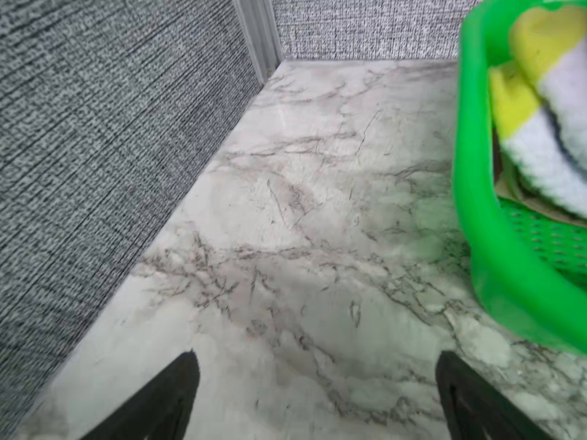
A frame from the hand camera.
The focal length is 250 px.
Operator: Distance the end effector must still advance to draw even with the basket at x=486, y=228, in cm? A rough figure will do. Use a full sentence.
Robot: In the pointing direction, the distance still to close between the jaws and the basket at x=486, y=228 is 2 cm.
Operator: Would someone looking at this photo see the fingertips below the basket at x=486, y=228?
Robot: Yes.
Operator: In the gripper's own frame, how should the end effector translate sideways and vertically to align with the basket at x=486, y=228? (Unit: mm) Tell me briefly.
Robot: You'd move 64 mm right and 46 mm up.
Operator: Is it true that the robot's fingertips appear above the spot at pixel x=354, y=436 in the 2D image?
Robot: Yes.
